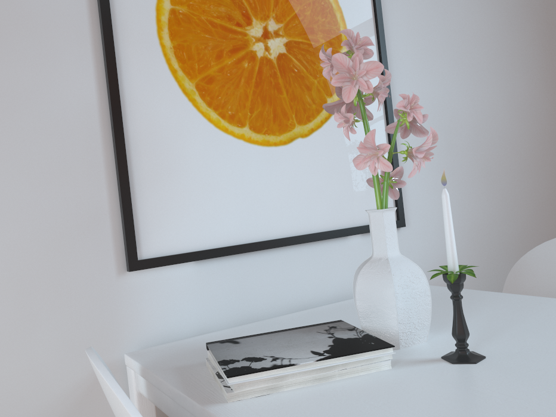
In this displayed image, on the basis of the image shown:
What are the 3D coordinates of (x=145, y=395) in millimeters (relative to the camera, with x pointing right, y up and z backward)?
(-253, -357, -1001)

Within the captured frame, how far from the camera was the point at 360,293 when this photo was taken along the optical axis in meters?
0.94

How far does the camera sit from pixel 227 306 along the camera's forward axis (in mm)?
1227

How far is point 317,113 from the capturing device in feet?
4.52

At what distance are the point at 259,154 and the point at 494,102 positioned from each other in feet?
3.07

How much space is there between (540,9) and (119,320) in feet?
5.92

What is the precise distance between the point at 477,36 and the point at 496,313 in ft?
3.40

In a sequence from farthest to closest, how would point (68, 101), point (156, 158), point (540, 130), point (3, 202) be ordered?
point (540, 130), point (156, 158), point (68, 101), point (3, 202)

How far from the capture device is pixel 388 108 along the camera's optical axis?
1.50 metres

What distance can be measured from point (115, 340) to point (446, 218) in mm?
699

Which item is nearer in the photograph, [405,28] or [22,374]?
[22,374]

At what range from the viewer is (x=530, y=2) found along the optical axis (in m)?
1.92

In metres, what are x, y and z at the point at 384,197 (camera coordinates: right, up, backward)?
(0.19, 0.02, -0.96)

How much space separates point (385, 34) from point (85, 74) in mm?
871

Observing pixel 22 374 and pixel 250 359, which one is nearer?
pixel 250 359

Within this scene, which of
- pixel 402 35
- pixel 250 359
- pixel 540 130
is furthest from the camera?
pixel 540 130

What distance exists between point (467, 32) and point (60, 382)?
5.07 ft

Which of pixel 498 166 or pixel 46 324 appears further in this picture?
pixel 498 166

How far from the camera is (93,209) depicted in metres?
1.07

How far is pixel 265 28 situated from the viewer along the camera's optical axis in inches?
51.3

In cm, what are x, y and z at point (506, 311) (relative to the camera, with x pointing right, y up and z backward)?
(46, -21, -110)

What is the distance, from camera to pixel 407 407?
2.21 feet

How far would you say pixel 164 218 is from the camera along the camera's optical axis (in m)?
1.14
